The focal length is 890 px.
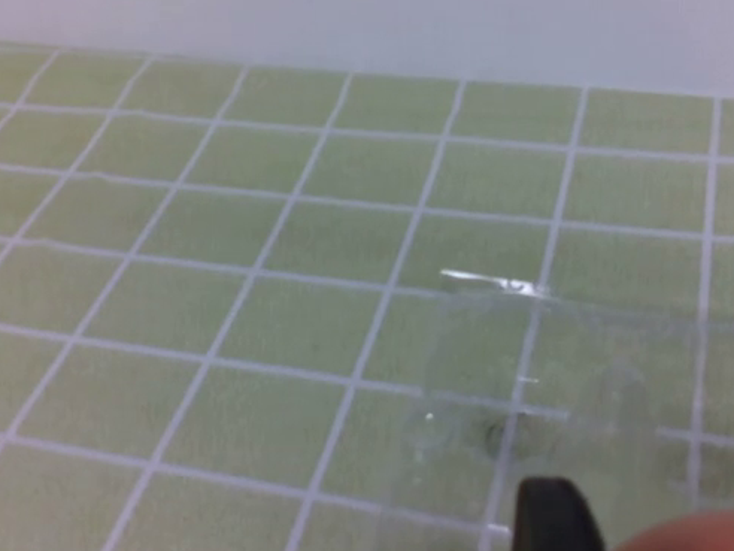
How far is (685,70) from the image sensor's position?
1.045ft

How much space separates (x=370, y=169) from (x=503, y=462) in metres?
0.126

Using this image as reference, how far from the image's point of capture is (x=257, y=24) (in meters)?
0.364

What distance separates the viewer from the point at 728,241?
0.936ft

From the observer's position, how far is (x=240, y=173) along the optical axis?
1.064 feet

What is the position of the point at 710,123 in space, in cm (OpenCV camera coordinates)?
(12.0, -5.3, 31.8)

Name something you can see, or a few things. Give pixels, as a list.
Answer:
- clear egg tray [598, 360]

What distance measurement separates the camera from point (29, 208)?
31.9 cm

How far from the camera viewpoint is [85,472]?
24.4 centimetres

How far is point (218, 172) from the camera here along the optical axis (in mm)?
326

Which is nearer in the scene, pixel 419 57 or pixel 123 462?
pixel 123 462

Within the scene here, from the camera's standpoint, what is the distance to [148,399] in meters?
0.259

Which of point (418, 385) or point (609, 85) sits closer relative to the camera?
point (418, 385)

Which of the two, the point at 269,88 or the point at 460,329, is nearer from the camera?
the point at 460,329

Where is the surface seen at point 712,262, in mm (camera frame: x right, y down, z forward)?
(107, -4, 280)

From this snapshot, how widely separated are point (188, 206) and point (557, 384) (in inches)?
5.61

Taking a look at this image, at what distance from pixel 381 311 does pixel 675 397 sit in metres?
0.088

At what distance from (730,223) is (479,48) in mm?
109
